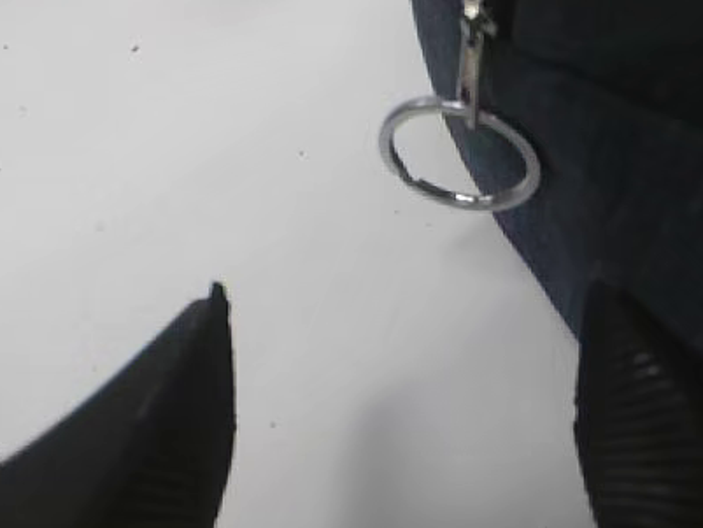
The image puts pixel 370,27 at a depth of 25.0 cm.
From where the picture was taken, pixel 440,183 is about 21.6 cm away.
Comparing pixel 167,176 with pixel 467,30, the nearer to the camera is pixel 467,30.
